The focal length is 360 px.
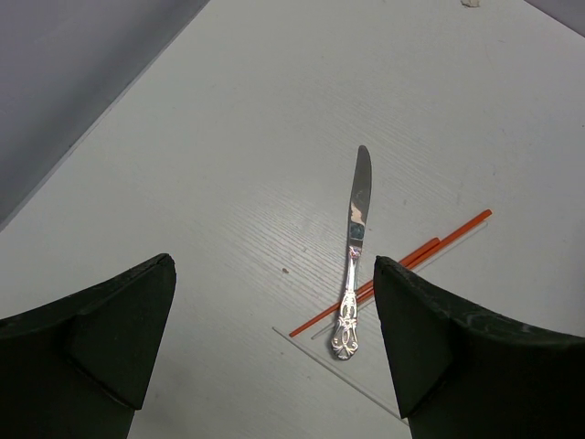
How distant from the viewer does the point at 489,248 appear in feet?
1.294

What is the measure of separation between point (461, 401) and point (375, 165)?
1.145 ft

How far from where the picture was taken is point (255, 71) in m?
0.414

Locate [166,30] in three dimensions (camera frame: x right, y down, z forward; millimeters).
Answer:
(-140, -226, 418)

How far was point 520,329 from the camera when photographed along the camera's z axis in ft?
0.244

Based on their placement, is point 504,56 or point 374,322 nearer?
point 374,322

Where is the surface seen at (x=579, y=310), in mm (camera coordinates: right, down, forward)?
(322, 96, 389)

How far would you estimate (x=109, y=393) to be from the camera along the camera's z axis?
96 mm

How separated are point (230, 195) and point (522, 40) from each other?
43.4cm

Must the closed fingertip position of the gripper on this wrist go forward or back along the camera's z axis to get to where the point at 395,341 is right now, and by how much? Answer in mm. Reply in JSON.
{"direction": "back", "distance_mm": 31}

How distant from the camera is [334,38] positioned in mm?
436

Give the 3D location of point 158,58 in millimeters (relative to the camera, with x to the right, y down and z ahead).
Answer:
(-145, -187, 406)

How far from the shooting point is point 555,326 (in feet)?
1.253

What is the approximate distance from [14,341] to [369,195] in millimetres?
362

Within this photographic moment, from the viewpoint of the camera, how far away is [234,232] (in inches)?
14.50

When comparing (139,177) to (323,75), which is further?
(323,75)

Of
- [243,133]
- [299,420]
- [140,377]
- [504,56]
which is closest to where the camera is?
[140,377]

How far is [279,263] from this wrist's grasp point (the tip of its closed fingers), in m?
0.218

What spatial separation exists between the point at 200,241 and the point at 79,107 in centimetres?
19.7

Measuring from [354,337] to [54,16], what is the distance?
1.306 ft

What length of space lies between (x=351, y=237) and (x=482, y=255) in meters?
0.149

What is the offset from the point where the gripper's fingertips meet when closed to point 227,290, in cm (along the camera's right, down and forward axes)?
(-5.2, 5.0, 20.5)

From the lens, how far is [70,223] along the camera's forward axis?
1.160 feet

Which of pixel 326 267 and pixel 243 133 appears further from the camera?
pixel 243 133

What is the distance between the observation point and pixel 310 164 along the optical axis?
39.4 cm

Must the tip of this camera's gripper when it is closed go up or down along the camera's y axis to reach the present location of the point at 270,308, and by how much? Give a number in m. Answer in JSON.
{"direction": "down", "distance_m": 0.068}

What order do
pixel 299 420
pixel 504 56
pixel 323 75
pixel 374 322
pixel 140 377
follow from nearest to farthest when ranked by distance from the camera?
pixel 140 377 → pixel 299 420 → pixel 374 322 → pixel 323 75 → pixel 504 56
